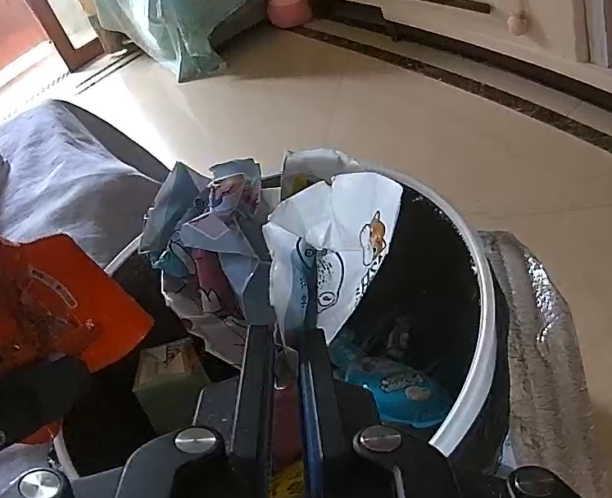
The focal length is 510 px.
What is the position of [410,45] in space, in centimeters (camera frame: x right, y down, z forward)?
(30.8, -58.2, 136.3)

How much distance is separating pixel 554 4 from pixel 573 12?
45 mm

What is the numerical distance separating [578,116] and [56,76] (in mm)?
2571

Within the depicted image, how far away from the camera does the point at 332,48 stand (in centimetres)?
150.2

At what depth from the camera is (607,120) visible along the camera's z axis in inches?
35.03

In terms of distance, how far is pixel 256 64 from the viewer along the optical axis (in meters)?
1.608

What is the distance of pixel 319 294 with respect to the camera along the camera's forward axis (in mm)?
133

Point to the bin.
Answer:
(473, 271)

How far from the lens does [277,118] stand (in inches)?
52.17

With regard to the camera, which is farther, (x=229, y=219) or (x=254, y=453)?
(x=229, y=219)

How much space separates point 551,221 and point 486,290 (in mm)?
716

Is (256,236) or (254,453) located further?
(256,236)

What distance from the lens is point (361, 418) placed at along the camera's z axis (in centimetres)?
8.9

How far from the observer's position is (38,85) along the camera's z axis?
2491mm

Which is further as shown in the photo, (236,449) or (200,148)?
(200,148)

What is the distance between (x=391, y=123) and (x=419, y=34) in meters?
0.408

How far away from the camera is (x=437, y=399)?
202mm

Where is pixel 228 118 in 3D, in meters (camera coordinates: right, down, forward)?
(-0.220, -0.373, 1.411)
